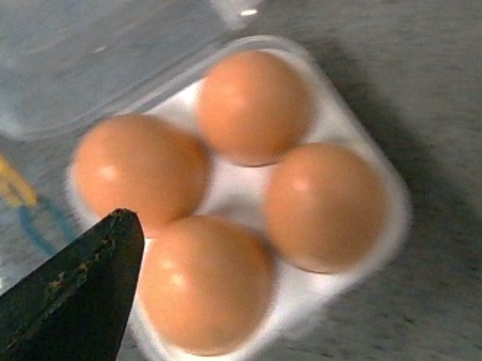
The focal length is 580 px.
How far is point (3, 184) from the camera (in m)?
0.257
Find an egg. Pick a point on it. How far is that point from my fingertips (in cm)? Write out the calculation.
Where the fingertips would meet: at (365, 229), depth ~ 10.0 cm
Egg: at (207, 270), depth ~ 18.0 cm
Forward = object depth - fingertip depth = 18.0 - 10.0 = 8.0 cm
Right of the fingertips ~ -4.3 cm
Down from the fingertips ~ 3.1 cm
Straight-line distance = sqrt(forward**2 + right**2 + down**2) = sqrt(8.0**2 + (-4.3)**2 + 3.1**2) = 9.6 cm
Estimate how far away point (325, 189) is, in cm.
19.1
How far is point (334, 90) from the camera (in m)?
0.259
